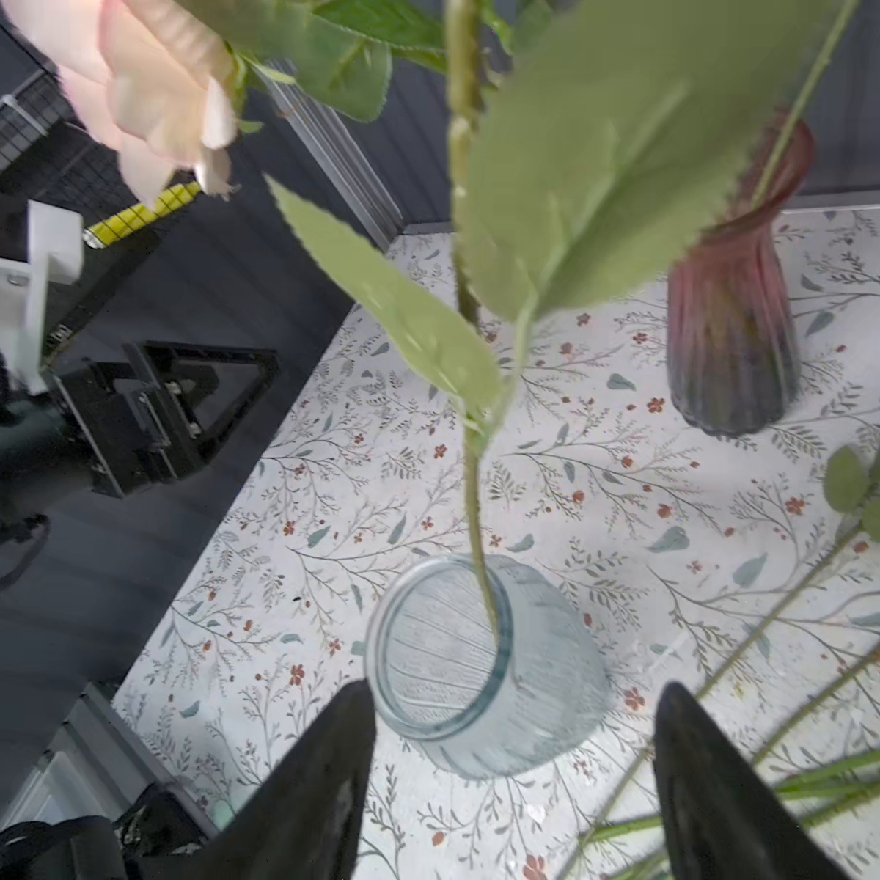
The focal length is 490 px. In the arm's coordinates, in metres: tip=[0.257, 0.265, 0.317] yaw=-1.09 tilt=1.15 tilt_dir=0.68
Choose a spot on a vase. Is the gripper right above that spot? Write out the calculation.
Vase: pixel (732, 343)
Going straight down, the gripper lands at: (695, 783)
Error right in the image ≈ 0.089 m
Error up in the image ≈ 0.227 m
Image right, in the arm's axes = (cos(yaw), sin(yaw)) = (cos(-1.09), sin(-1.09)) = (0.462, -0.887)
Image up, in the arm's axes = (-sin(yaw), cos(yaw)) = (0.887, 0.462)
Move = error right × image right + error up × image up = 0.089 × (0.462, -0.887) + 0.227 × (0.887, 0.462) = (0.242, 0.026) m
Goal = tip + move = (0.257, 0.265) + (0.242, 0.026) = (0.499, 0.291) m
Length of the move = √(0.242² + 0.026²) = 0.243 m
Lined up (within 0.02 m)? 0.243 ≥ 0.02, so no
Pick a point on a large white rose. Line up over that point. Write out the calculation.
Large white rose: pixel (145, 65)
Going straight down, the gripper lands at: (695, 783)
Error right in the image ≈ -0.087 m
Error up in the image ≈ 0.165 m
Image right, in the arm's axes = (cos(yaw), sin(yaw)) = (cos(-1.09), sin(-1.09)) = (0.462, -0.887)
Image up, in the arm's axes = (-sin(yaw), cos(yaw)) = (0.887, 0.462)
Move = error right × image right + error up × image up = -0.087 × (0.462, -0.887) + 0.165 × (0.887, 0.462) = (0.106, 0.153) m
Goal = tip + move = (0.257, 0.265) + (0.106, 0.153) = (0.363, 0.418) m
Length of the move = √(0.106² + 0.153²) = 0.186 m
Lined up already (within 0.02 m)? 0.186 ≥ 0.02, so no
